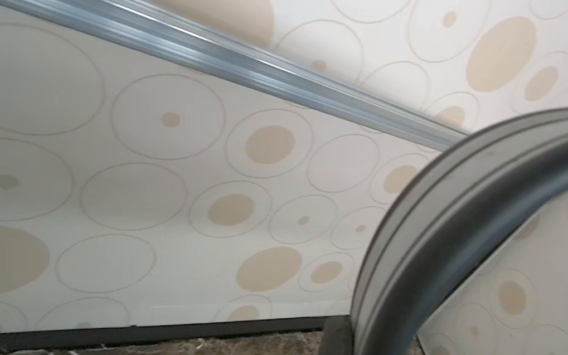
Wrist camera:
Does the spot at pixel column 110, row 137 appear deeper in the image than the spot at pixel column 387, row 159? No.
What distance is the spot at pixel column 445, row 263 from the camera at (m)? ~0.060 metres.
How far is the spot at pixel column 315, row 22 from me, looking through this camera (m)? ~0.358 metres.
